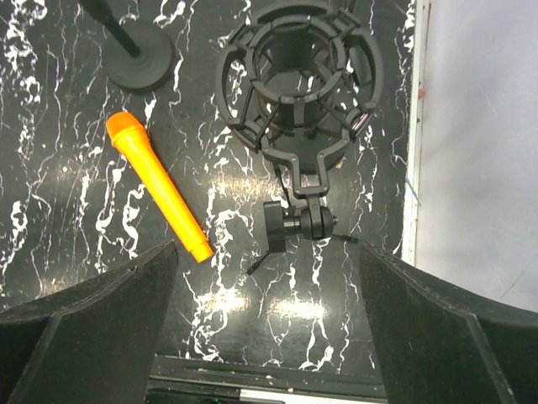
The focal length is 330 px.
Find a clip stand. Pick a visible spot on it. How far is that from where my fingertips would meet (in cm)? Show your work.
Where the fingertips would meet: pixel (266, 249), depth ≈ 14.9 cm
Clip stand: pixel (139, 50), depth ≈ 46.9 cm
Ahead = object depth - fingertip depth = 46.9 - 14.9 = 32.0 cm
Right of the fingertips ≈ -18.6 cm
Down from the fingertips ≈ -24.2 cm
Total distance = √(ahead² + right² + down²) = √(32.0² + (-18.6)² + (-24.2)²) = 44.2 cm
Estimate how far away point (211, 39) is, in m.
0.494
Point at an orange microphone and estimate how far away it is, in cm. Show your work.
Location: (128, 134)
Edge pixels: (113, 115), (211, 254)
Size in the image = √((211 - 113)² + (254 - 115)²) = 170 px
Actual size ≈ 23.2 cm
Distance = focal length × actual size / size in the image = 330 × 23.2 / 170 = 45.0 cm
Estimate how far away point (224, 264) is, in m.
0.474
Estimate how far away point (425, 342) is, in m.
0.084
